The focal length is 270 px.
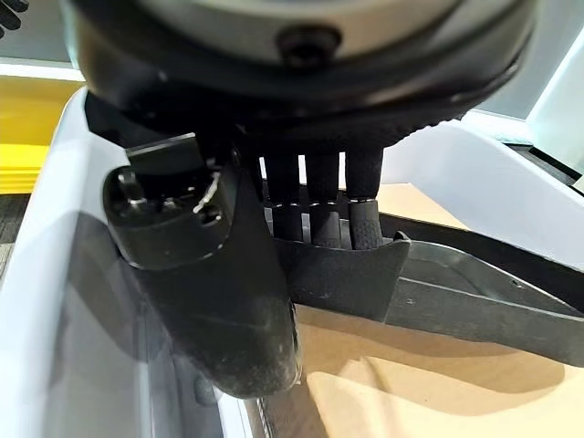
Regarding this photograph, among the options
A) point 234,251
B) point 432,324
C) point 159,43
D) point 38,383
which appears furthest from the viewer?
point 432,324

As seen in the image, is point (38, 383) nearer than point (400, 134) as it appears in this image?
No

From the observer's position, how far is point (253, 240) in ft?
0.235

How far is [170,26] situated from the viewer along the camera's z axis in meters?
0.042

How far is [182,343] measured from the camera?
0.074 m

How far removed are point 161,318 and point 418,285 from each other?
9.3 cm

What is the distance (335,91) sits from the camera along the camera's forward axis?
5.6 centimetres

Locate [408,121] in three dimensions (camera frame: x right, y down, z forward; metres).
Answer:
(0.027, -0.024, 0.063)

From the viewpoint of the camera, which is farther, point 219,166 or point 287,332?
point 287,332

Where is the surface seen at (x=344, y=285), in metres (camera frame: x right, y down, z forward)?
(0.019, 0.021, 0.100)

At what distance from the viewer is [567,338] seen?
14.8cm

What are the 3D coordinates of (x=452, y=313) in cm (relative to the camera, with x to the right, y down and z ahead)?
(7.0, 3.7, 12.1)

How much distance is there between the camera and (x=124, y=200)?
59mm

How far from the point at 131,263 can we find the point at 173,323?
0.066 feet

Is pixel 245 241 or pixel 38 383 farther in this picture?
pixel 38 383

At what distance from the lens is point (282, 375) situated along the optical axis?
3.48 inches

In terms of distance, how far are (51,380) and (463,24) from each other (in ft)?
0.501

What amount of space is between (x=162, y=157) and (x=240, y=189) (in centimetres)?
1.8

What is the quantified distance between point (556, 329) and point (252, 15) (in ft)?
0.648

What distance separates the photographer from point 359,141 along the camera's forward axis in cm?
7.4

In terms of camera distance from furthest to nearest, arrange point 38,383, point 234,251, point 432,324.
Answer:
point 432,324 → point 38,383 → point 234,251

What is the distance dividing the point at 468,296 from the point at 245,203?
103mm

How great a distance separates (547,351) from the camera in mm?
151
